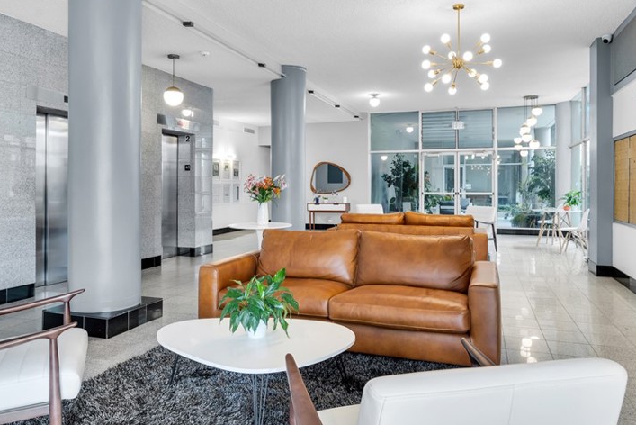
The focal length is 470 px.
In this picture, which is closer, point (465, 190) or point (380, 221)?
point (380, 221)

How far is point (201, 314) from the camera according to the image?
3597 mm

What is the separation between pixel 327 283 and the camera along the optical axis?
3889mm

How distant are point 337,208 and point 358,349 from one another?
8.42 meters

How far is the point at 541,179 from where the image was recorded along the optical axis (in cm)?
1183

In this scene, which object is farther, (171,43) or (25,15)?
(171,43)

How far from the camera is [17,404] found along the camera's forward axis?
2207mm

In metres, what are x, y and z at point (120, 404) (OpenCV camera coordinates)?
(-1.13, 1.10, 2.78)

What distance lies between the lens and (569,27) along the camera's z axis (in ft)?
19.7

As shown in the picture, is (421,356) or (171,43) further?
(171,43)

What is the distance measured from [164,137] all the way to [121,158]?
4446 mm

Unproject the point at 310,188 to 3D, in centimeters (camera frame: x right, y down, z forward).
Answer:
(-21, -73, 1405)

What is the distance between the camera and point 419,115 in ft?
42.2

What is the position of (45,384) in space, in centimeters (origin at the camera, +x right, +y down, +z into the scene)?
(-125, 78, 223)

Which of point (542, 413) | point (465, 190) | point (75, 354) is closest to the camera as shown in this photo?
point (542, 413)

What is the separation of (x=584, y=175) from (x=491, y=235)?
2.52m

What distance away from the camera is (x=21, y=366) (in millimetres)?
2267

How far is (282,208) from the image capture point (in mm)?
7686

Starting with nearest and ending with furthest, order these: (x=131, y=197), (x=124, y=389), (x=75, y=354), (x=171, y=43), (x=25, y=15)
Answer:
(x=75, y=354)
(x=124, y=389)
(x=131, y=197)
(x=25, y=15)
(x=171, y=43)

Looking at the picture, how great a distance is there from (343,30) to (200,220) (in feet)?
14.6

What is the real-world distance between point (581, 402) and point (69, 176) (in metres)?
4.00

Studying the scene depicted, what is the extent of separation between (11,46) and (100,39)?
218 centimetres

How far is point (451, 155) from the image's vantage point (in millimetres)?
12640
